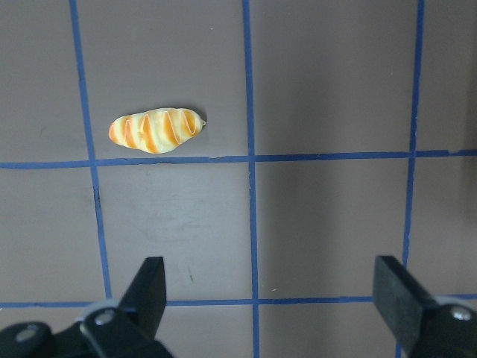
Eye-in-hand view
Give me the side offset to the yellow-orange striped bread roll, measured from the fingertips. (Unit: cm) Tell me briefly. Just about 14.3 centimeters to the left.
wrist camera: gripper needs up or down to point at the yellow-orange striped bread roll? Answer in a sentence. Go up to aim at the yellow-orange striped bread roll.
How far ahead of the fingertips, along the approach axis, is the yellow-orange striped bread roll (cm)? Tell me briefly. Still 33.1 centimeters.
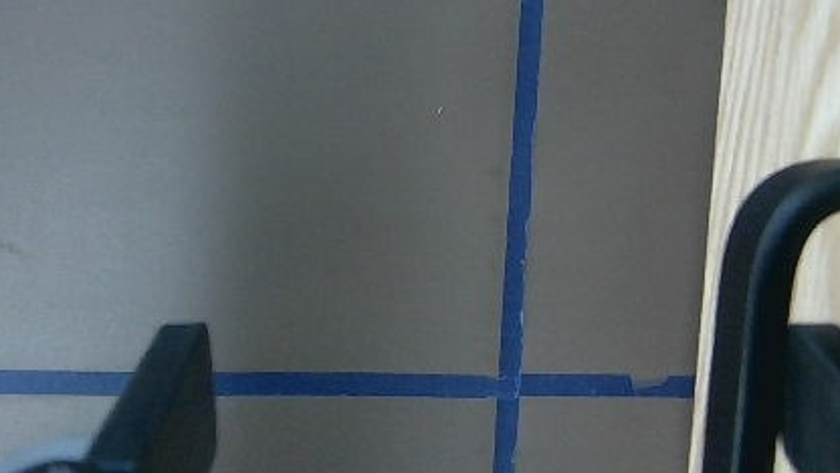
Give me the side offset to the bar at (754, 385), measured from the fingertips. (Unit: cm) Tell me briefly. Just about 3.9 centimeters to the right.
